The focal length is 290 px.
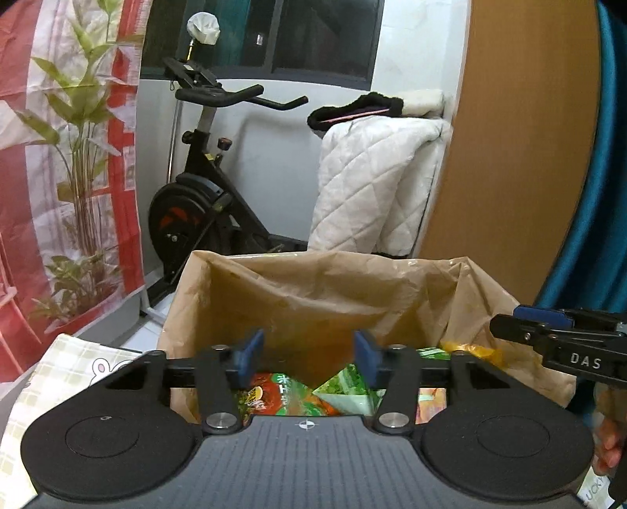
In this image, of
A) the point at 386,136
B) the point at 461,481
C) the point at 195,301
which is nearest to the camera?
the point at 461,481

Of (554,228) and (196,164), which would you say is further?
(196,164)

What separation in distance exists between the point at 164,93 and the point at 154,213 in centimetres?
59.2

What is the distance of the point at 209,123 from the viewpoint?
0.946m

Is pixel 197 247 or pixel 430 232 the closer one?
pixel 430 232

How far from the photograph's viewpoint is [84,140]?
57.1 cm

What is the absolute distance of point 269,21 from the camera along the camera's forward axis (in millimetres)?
1039

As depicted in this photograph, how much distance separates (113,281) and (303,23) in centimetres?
133.3

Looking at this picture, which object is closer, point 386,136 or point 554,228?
point 554,228

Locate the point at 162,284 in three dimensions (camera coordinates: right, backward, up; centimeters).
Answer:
(-68.8, -127.1, -10.3)

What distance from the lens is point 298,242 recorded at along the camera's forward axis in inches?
41.88

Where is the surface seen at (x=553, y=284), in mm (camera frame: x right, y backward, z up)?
(534, -463, -46)

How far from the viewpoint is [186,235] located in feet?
3.726

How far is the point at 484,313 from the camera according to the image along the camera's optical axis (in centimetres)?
26.7

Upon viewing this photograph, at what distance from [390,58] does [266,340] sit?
108.2 cm

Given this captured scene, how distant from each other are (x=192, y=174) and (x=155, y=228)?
34.2 centimetres

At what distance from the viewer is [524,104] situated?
0.367 metres

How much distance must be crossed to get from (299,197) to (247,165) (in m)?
0.294

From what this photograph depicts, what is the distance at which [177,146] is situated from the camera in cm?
126.5

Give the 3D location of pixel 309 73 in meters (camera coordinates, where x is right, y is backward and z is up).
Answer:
(0.012, -1.099, 0.842)

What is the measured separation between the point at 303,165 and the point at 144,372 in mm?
1176

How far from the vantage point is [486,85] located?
38.4 cm

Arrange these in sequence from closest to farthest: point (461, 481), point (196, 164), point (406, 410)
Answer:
point (461, 481) < point (406, 410) < point (196, 164)
